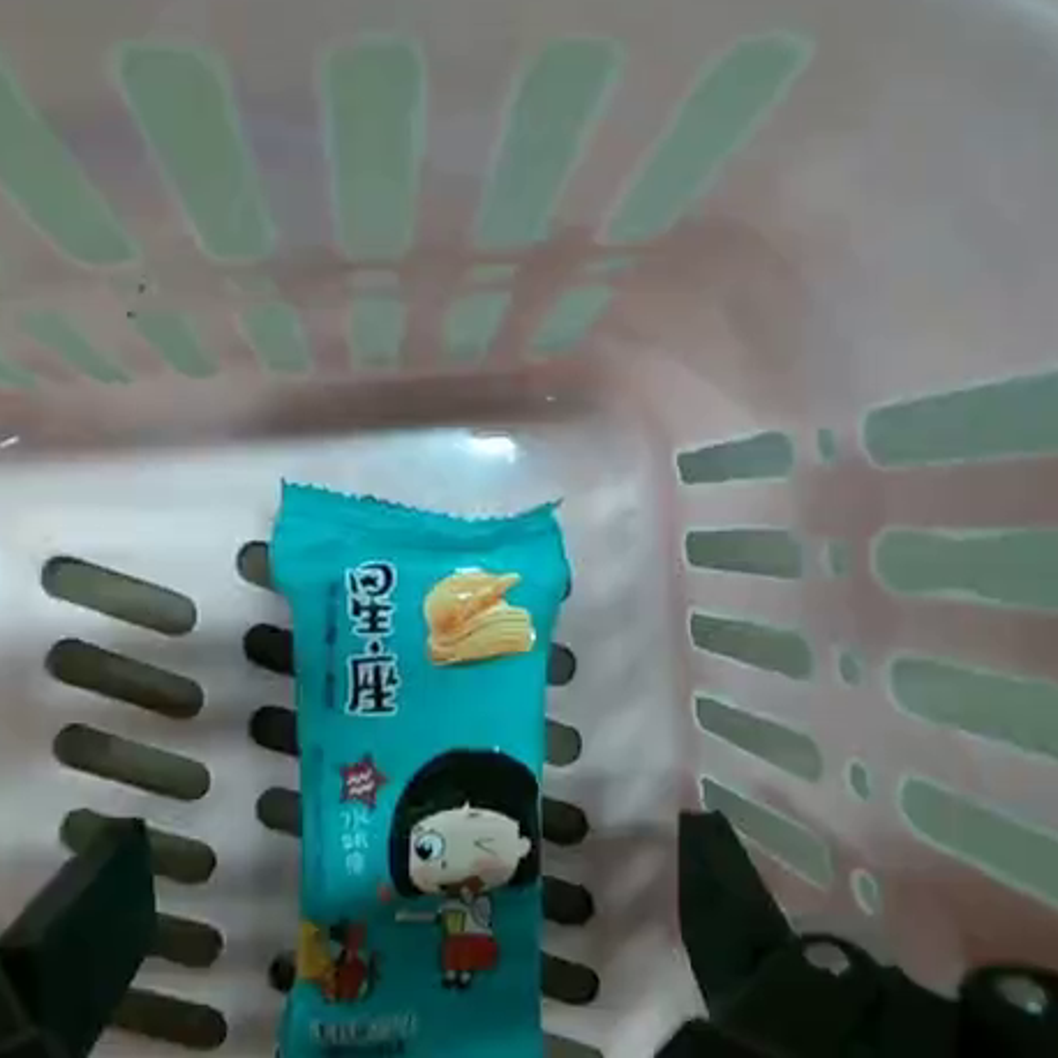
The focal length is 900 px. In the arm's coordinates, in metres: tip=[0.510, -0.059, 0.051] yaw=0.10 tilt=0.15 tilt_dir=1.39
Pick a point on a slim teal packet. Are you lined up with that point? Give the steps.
Slim teal packet: at (419, 784)
Where the gripper would land: (423, 810)
Offset right in the image ≈ 0.000 m
Offset up in the image ≈ 0.005 m
Image right, in the arm's axes = (cos(yaw), sin(yaw)) = (cos(0.10), sin(0.10)) = (0.995, 0.100)
Image up, in the arm's axes = (-sin(yaw), cos(yaw)) = (-0.100, 0.995)
Move = offset right · image right + offset up · image up = 0.000 · (0.995, 0.100) + 0.005 · (-0.100, 0.995) = (-0.001, 0.005) m
Goal = tip + move = (0.510, -0.059) + (-0.001, 0.005) = (0.509, -0.054) m
Distance to move = √((-0.001)² + 0.005²) = 0.005 m
Lined up (within 0.02 m)? 0.005 < 0.02, so yes
